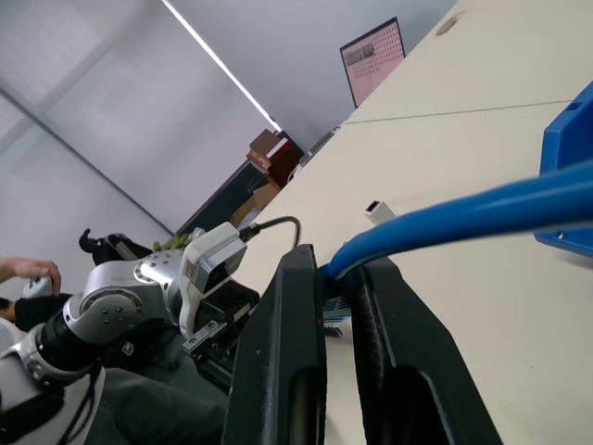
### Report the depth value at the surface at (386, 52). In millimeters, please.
894 millimeters

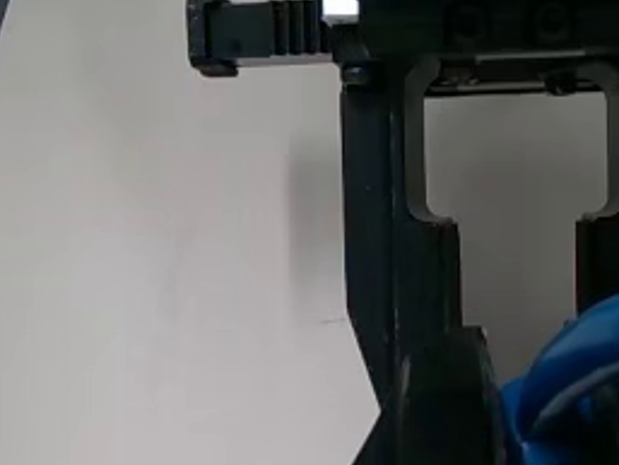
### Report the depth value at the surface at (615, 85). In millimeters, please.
123 millimeters

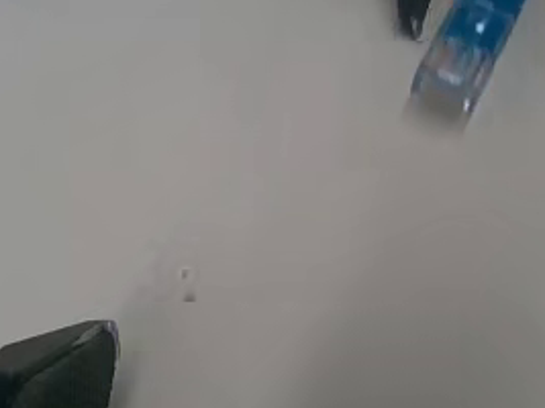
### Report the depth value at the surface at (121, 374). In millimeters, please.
119 millimeters

